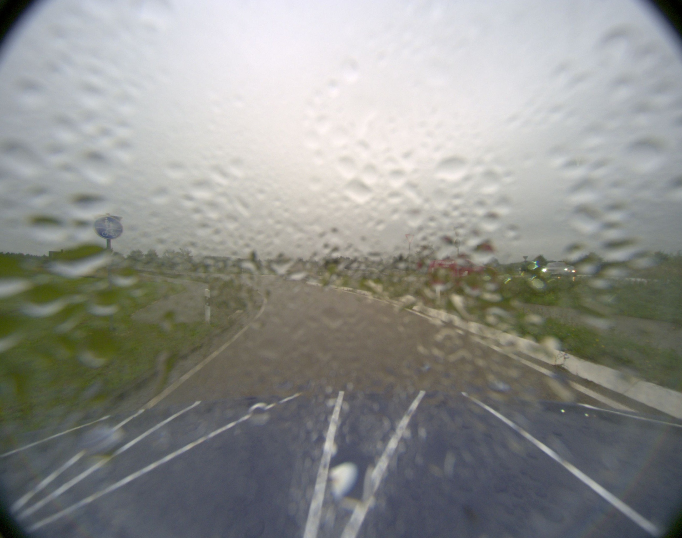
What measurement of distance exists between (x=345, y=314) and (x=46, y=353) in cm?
734

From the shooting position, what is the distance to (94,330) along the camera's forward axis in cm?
687

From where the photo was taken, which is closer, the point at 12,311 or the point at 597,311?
the point at 597,311

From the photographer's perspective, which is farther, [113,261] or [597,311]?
[113,261]

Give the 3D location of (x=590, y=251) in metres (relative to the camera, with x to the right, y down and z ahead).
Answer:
(55.74, -4.48, 53.82)

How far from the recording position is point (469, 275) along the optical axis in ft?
58.0

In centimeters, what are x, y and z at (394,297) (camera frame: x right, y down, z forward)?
(246, 124, 1142)

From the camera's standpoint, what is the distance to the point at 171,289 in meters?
19.1

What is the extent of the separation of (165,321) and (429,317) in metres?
8.71

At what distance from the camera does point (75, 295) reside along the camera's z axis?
12692 millimetres

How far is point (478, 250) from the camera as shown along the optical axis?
76.5ft

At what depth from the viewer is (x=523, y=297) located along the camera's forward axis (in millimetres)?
8806

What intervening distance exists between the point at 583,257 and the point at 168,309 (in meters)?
76.7

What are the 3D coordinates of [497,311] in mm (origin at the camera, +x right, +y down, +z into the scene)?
(3630, 929, 5596)

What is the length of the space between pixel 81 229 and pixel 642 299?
1457 centimetres

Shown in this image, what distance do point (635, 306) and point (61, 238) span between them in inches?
536

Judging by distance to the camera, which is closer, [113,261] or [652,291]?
[652,291]

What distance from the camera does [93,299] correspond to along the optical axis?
1220 cm

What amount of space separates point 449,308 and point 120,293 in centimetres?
1911

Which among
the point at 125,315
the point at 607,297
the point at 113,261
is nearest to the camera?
the point at 607,297

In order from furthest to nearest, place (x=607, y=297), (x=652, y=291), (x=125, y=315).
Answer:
(x=125, y=315)
(x=607, y=297)
(x=652, y=291)

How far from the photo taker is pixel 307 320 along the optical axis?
316 inches

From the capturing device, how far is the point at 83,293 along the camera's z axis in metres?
13.8
